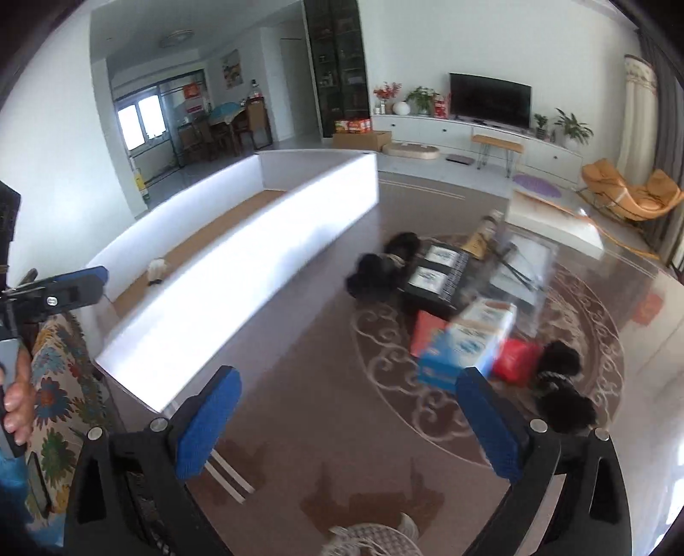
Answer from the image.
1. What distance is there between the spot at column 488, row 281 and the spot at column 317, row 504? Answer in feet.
0.9
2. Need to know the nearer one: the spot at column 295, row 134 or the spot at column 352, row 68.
spot at column 352, row 68
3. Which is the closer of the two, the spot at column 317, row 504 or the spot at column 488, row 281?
spot at column 317, row 504
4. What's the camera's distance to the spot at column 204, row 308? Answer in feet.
0.8
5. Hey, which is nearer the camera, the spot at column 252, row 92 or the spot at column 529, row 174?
spot at column 529, row 174
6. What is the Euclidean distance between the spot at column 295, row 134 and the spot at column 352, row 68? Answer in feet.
6.7
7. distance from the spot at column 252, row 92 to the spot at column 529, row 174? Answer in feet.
14.5
